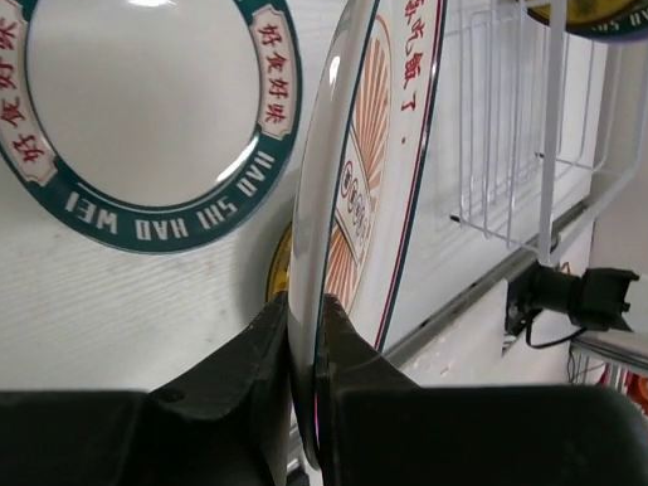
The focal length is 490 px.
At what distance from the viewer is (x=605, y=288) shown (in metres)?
0.668

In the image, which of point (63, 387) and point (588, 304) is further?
point (588, 304)

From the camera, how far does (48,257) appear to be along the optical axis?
241mm

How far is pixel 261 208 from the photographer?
0.335 metres

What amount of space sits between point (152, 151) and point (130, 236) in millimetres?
47

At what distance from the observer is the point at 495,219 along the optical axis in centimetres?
63.1

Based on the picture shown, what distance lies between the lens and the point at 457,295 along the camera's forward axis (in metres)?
0.595

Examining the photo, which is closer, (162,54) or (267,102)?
(162,54)

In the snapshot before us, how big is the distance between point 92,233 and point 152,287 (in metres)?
0.063

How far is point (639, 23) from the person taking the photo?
0.492m

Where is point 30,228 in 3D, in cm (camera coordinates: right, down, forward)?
(-13.9, -0.7, 23.2)

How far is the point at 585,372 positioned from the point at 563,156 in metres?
0.645

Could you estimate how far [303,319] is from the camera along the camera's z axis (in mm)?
112

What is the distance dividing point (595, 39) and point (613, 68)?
0.396 meters

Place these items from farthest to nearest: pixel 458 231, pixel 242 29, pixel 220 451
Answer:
1. pixel 458 231
2. pixel 242 29
3. pixel 220 451

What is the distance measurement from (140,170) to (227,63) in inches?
3.20

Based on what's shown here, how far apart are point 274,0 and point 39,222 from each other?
0.579ft

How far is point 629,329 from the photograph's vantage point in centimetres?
64.0

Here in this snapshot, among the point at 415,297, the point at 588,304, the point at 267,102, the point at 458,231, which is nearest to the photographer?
the point at 267,102

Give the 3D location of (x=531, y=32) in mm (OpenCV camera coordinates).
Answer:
(251, -255, 595)

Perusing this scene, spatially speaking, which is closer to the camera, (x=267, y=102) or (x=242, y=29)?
(x=242, y=29)

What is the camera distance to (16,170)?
7.86 inches

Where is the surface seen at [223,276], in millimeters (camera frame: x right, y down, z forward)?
(-66, 22, 323)
